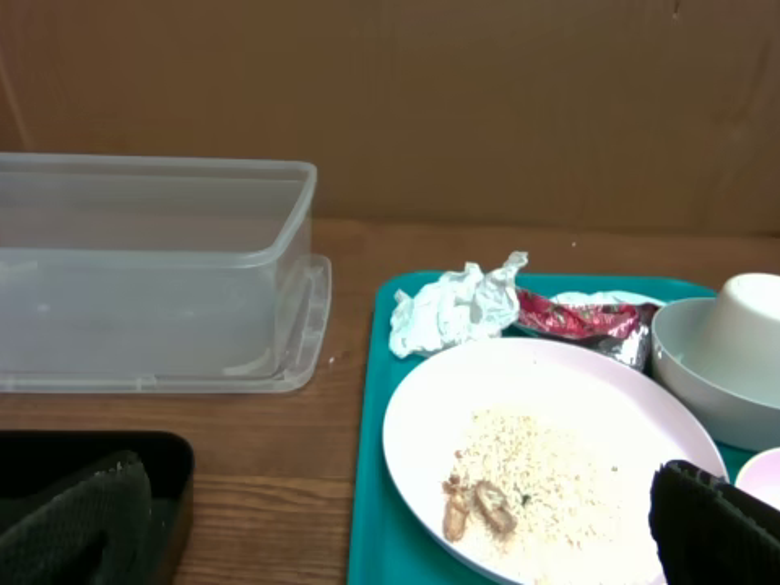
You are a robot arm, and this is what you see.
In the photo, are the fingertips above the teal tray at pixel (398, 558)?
Yes.
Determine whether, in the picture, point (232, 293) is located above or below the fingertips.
Above.
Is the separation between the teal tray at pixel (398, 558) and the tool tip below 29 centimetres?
Yes.
